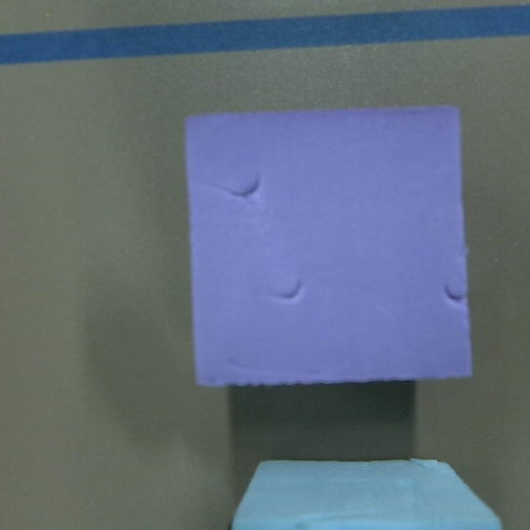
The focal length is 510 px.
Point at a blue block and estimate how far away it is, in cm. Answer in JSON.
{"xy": [393, 494], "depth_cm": 14.0}
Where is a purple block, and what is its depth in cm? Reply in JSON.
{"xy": [329, 253], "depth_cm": 11.2}
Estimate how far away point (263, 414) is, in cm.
17.4
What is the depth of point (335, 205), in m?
0.112
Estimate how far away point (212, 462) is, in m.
0.174
